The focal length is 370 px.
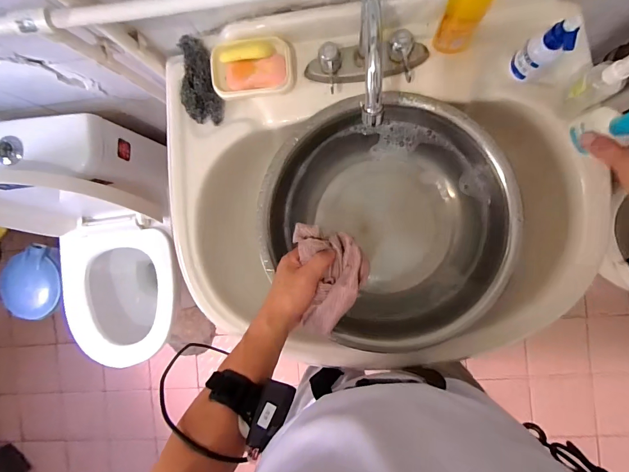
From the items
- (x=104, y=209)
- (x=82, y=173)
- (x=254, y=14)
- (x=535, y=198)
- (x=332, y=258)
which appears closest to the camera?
(x=332, y=258)

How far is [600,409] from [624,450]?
0.133m

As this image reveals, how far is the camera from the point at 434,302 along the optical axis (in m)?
0.603

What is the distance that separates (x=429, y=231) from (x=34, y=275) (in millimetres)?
1304

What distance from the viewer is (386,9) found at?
0.529 m

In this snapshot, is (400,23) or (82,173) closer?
(400,23)

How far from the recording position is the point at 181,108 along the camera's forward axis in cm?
59.1

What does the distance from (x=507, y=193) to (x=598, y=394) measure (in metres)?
1.232

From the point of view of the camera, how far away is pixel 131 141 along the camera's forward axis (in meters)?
0.872

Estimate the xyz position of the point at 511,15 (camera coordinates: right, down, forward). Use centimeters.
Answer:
(28.4, -31.7, 53.0)

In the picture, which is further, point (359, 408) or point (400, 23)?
point (400, 23)

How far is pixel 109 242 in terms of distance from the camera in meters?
1.048

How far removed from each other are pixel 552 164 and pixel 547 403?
1.145 m

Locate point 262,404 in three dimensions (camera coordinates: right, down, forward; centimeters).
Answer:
(-5.7, 18.6, 40.7)

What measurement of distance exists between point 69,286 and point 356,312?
36.01 inches

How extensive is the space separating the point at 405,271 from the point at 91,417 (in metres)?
1.564

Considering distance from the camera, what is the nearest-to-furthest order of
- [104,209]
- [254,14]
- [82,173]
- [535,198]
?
[254,14]
[535,198]
[82,173]
[104,209]

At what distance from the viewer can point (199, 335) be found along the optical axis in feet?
4.889

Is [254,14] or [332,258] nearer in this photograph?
[332,258]

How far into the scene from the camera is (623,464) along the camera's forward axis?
123.9cm

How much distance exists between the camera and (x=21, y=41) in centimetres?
58.4

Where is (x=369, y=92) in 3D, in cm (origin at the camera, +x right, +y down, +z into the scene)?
(5.7, -14.6, 37.8)

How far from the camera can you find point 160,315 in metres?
1.030
